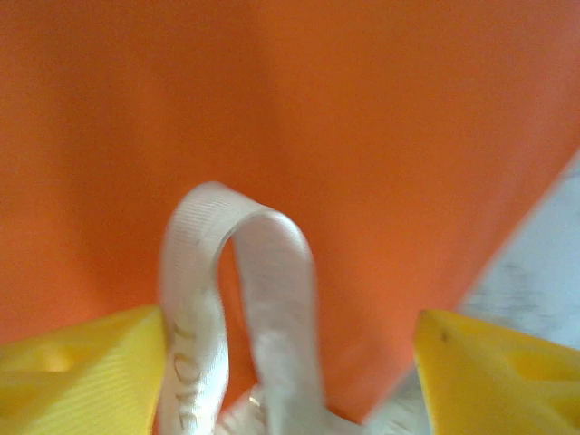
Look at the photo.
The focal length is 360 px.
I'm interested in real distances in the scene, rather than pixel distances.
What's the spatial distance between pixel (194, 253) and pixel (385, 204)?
0.088 meters

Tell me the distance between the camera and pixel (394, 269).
0.156 meters

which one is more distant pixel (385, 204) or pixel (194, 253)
pixel (385, 204)

